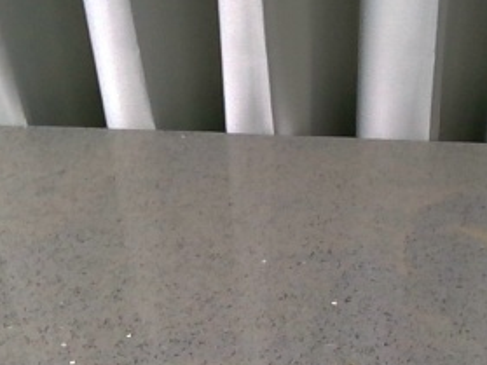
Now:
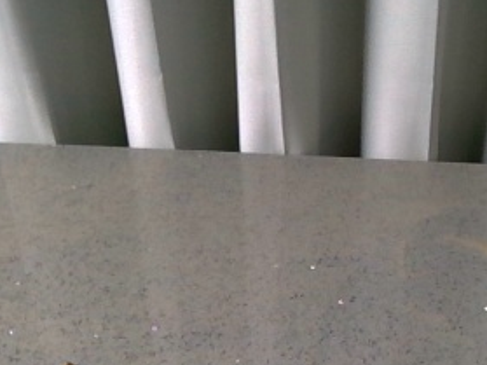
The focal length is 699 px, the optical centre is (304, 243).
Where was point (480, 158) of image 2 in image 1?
[485, 135]
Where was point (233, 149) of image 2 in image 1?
[218, 128]
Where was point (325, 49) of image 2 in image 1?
[317, 20]
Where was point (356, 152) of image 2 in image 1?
[352, 131]
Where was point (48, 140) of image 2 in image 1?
[18, 121]
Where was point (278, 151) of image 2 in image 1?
[267, 130]
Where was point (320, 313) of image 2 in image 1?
[312, 316]
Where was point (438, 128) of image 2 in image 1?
[440, 104]
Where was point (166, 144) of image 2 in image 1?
[146, 124]
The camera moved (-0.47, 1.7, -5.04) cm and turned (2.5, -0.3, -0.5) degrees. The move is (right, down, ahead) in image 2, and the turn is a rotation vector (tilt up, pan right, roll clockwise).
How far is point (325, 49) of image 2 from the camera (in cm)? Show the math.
In image 1: (317, 20)
Lens distortion: small
With the camera's turn undone = (317, 20) rotated by (-2.5, 0.3, 0.5) degrees = (322, 53)
Shift in y = 53 - 49 = 4 px, too small to triangulate
Estimated depth ≈ 68.3 cm
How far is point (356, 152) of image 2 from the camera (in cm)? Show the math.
In image 1: (352, 131)
Lens distortion: small
With the camera's turn undone = (352, 131) rotated by (-2.5, 0.3, 0.5) degrees = (356, 162)
Shift in y = 162 - 152 = 10 px
Pixels from centre = 162 - 243 = -81 px
Depth = (focal length × move down - pixels from centre × move ahead) / shift = (699 × 1.7 - (-81) × (-5.04)) / 10 = (1188.3 - 408.24) / 10 = 780.06 / 10 = 78.0 cm
